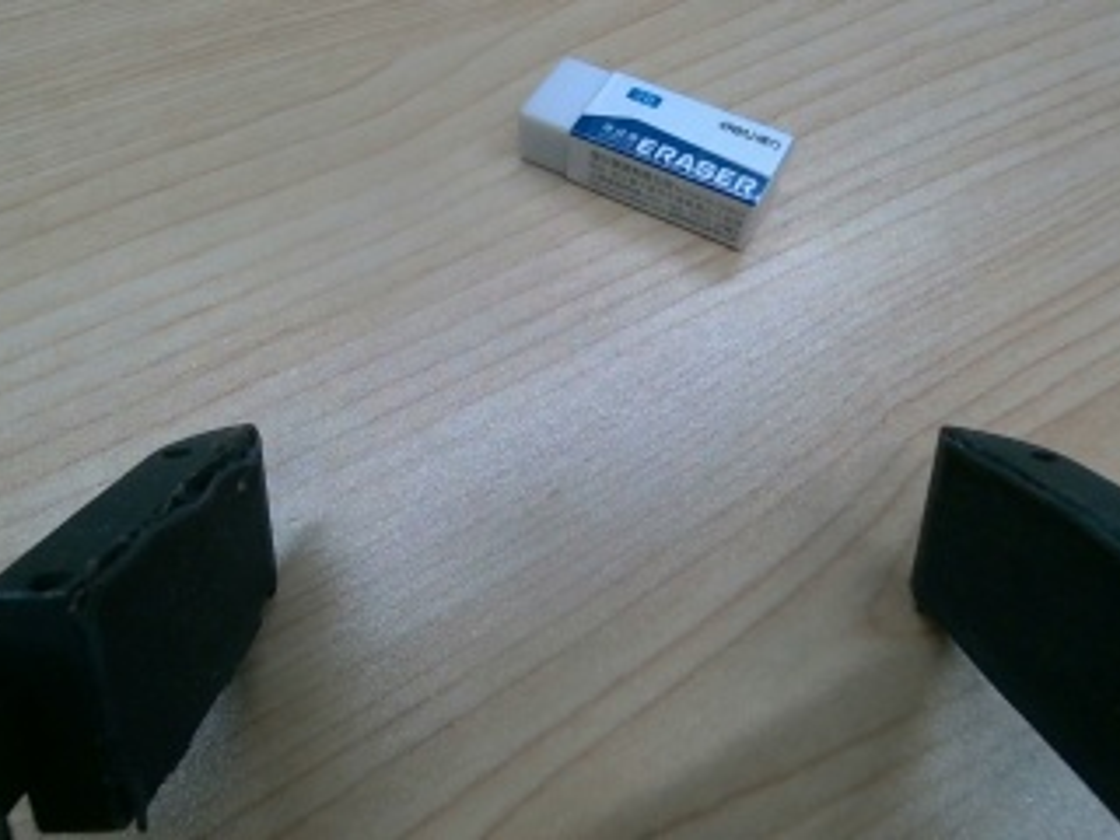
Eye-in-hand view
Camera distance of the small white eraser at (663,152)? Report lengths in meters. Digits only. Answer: 0.12
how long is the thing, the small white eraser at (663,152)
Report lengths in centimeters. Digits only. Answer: 4
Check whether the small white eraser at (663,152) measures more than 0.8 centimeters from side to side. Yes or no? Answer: Yes
